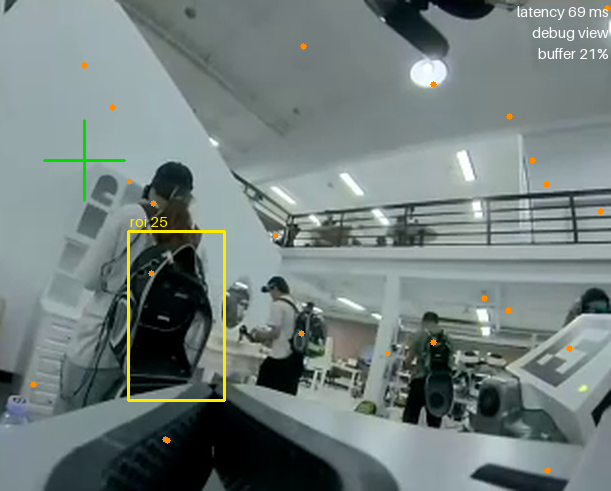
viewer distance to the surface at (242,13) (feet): 13.9
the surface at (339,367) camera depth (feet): 21.8
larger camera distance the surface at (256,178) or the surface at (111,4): surface at (256,178)
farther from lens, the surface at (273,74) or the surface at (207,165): surface at (273,74)
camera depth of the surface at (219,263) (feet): 9.8
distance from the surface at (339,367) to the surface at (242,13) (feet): 24.2
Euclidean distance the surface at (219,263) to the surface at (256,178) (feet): 15.1
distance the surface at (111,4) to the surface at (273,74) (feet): 12.9
